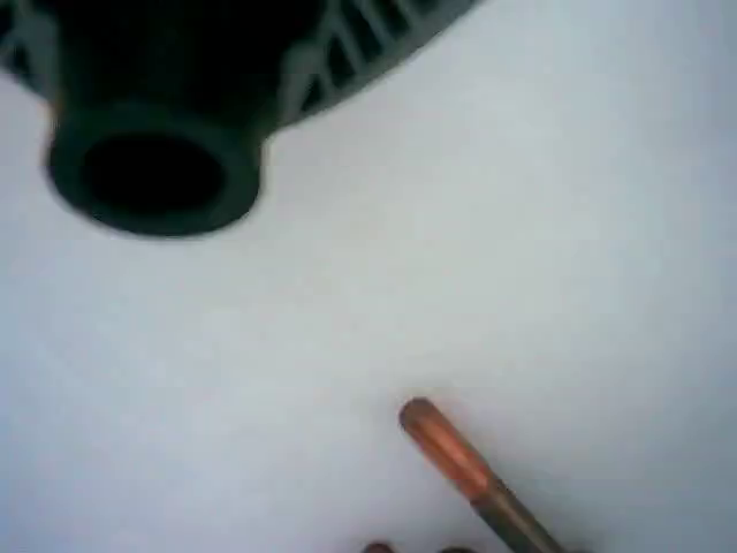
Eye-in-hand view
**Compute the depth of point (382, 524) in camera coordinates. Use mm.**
201 millimeters

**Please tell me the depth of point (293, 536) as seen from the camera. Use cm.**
19.6 centimeters

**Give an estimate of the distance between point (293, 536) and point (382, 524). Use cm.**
3.4 centimeters

